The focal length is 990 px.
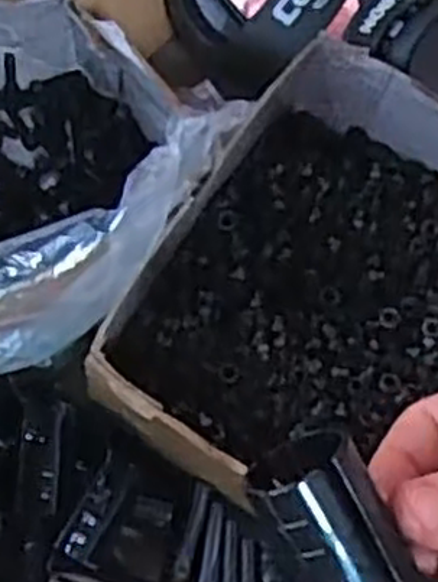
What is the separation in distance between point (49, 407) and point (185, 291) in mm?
87

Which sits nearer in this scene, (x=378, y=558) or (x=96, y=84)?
(x=378, y=558)

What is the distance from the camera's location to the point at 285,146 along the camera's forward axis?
519mm

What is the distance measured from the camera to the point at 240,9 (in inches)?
20.50

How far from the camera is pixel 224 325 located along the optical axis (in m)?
0.48

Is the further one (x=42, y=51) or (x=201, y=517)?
(x=42, y=51)

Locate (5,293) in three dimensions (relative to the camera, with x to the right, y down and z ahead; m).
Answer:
(-0.088, 0.001, 0.397)

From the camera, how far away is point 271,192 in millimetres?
510

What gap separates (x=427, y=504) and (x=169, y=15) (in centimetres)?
36.0

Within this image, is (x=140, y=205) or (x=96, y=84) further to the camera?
(x=96, y=84)

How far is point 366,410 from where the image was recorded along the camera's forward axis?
47.9cm

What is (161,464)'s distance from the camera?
0.47 meters

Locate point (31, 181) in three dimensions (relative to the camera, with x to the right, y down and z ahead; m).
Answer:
(-0.105, -0.061, 0.545)

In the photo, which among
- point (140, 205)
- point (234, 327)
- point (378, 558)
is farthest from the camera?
point (234, 327)

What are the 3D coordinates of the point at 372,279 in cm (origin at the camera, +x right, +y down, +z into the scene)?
(7.7, -0.6, 51.1)

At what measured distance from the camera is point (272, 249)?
0.50m

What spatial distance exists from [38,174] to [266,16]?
0.15 m

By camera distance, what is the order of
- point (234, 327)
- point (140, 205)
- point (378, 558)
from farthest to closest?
point (234, 327) > point (140, 205) > point (378, 558)

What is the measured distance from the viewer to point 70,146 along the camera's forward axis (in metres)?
0.55

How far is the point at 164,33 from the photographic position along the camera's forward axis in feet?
1.87

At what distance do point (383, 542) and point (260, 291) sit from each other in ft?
0.73

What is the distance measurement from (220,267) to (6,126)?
16.2 cm

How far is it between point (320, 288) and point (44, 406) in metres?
0.15
